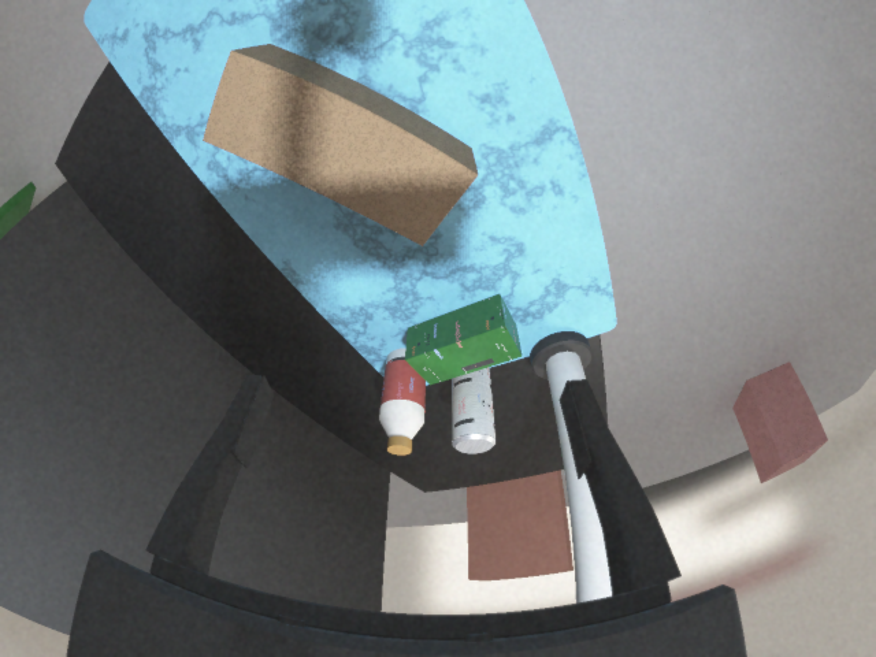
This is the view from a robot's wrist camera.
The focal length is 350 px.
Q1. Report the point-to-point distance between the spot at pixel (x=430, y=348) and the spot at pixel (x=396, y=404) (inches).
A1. 3

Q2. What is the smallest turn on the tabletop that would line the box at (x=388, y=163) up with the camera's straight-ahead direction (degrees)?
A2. 57

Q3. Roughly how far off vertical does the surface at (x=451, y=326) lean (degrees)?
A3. 0

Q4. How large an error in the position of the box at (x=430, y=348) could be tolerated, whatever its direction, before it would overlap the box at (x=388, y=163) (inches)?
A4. 5

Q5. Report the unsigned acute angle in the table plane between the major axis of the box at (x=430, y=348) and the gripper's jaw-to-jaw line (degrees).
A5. 28

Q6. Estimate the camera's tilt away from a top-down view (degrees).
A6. 47

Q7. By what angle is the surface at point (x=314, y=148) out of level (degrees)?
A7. 0

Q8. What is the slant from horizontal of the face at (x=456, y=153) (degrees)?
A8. 89

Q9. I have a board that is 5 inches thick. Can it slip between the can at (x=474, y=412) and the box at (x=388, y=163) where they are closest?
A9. yes

